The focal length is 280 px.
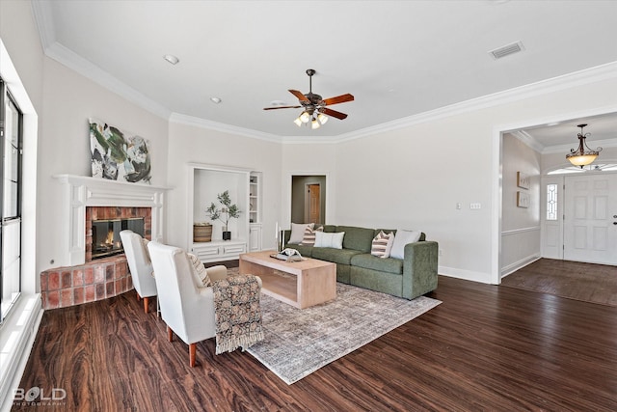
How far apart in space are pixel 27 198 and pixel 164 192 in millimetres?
2402

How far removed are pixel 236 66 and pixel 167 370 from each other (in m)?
3.40

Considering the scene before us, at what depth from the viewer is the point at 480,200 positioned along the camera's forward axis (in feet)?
15.4

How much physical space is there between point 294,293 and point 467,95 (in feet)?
13.2

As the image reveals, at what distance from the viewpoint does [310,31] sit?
2.90m

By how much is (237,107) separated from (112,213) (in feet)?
8.74

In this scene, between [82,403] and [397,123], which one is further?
[397,123]

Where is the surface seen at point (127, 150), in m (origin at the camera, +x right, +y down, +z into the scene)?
(-2.79, -0.86, 4.39)

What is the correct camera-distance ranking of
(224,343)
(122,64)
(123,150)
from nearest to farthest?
1. (224,343)
2. (122,64)
3. (123,150)

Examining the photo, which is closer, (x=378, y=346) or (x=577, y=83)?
(x=378, y=346)

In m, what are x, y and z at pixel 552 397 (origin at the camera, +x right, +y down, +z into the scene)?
(1.61, 1.26, 1.88)

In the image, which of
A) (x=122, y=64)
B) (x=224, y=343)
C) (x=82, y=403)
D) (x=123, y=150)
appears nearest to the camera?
(x=82, y=403)

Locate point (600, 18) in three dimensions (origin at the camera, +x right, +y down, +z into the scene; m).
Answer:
(2.73, -1.75, 2.67)

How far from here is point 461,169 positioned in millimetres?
4961

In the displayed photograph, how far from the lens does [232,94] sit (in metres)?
4.57

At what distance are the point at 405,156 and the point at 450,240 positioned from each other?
1.84 meters

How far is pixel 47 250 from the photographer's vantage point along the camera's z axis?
130 inches

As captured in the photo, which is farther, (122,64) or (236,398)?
(122,64)

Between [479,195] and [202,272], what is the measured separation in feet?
14.6

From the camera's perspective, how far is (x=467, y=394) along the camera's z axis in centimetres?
190

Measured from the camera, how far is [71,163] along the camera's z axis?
3.57m

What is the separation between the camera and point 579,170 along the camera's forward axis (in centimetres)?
680

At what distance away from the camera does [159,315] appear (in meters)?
3.15
